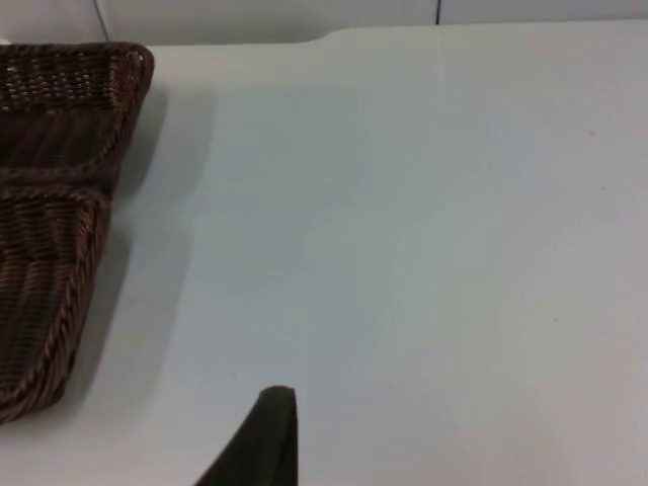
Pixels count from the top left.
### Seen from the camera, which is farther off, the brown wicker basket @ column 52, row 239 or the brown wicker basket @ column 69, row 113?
The brown wicker basket @ column 69, row 113.

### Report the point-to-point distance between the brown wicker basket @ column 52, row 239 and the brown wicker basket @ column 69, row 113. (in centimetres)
18.6 centimetres.

